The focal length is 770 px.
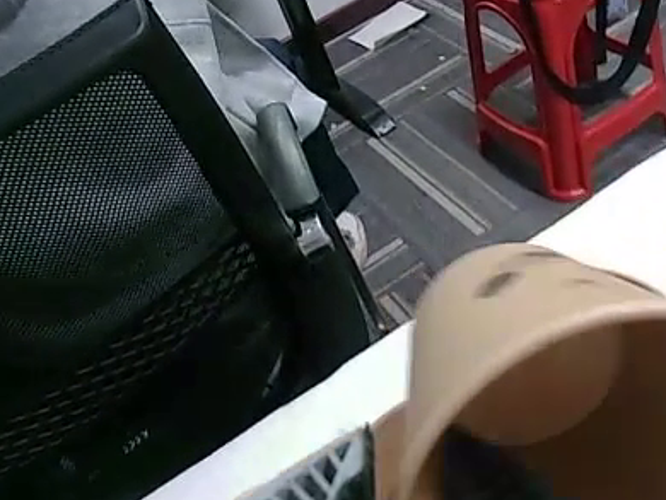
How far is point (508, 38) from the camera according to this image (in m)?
1.744

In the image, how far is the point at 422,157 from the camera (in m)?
1.658

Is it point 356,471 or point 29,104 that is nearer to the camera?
point 356,471

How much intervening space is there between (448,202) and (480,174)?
9.3 cm

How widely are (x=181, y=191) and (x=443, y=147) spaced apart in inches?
45.03

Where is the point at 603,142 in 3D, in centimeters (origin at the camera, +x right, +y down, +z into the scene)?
(49.8, -19.9, 140.7)

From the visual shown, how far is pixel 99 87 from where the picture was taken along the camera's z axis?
0.496 meters

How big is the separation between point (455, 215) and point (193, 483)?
45.85 inches

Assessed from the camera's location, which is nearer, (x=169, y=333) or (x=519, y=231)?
(x=169, y=333)

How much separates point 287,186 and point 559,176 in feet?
2.868

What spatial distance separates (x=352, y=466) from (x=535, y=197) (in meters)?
1.456

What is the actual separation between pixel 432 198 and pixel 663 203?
1187mm

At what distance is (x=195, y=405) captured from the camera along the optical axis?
71.5 cm

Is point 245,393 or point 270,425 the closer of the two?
point 270,425

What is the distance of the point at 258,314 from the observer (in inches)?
27.33

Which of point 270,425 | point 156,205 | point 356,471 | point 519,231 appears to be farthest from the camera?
point 519,231

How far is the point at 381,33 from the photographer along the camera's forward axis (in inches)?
77.63

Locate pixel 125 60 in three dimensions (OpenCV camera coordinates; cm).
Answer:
(-12.2, -11.2, 48.2)

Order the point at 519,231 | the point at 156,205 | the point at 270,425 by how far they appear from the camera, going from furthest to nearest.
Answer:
the point at 519,231, the point at 156,205, the point at 270,425

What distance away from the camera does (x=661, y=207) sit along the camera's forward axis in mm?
396

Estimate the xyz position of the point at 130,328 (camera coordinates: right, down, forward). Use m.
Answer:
(-0.164, 0.065, 0.648)

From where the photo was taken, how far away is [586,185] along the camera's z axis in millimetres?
1452

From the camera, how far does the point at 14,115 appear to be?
0.478 metres
